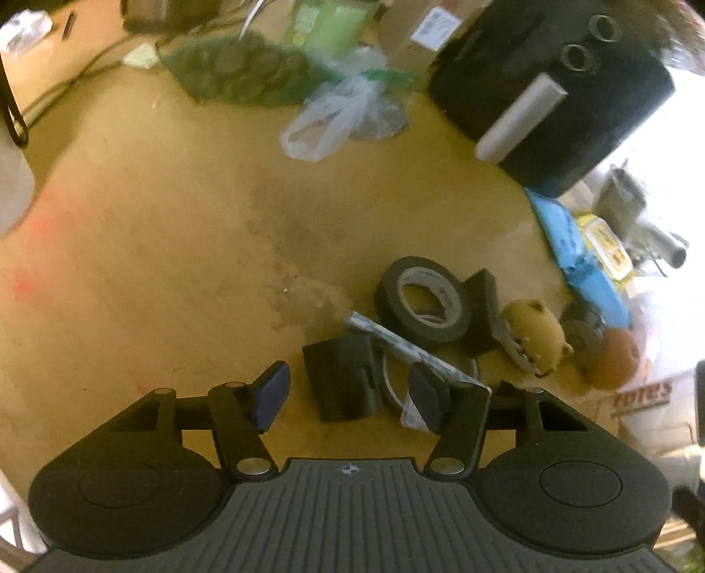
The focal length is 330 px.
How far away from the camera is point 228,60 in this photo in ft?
0.76

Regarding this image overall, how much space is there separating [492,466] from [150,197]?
0.26m

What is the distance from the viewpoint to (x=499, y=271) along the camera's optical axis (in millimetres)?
306

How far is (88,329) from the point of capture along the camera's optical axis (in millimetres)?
160

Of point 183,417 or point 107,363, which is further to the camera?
point 107,363

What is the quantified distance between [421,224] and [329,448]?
7.98 inches

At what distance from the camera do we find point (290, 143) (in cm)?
26.2

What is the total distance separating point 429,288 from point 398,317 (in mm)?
54

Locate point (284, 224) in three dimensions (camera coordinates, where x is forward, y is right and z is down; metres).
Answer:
(0.238, -0.048, -0.052)

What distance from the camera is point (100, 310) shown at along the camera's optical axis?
6.59 inches

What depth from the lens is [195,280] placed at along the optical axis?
0.20m

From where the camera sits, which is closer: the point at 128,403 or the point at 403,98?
the point at 128,403

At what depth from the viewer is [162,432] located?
0.209ft

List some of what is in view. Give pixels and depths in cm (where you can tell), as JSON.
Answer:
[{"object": "small black block", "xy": [342, 384], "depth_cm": 17.2}, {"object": "wooden table", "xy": [176, 265], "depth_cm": 19.8}, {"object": "black tape roll", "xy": [421, 304]}, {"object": "tan pig toy", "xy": [533, 329], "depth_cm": 23.3}, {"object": "silvery wrapped bar", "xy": [410, 348], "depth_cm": 20.8}]

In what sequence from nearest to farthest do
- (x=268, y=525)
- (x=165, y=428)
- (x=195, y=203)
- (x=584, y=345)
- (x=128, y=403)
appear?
(x=268, y=525), (x=165, y=428), (x=128, y=403), (x=195, y=203), (x=584, y=345)

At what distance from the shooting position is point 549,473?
50mm

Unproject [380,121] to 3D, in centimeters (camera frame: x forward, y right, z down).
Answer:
(30.2, 3.1, -17.6)

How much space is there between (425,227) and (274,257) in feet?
0.46
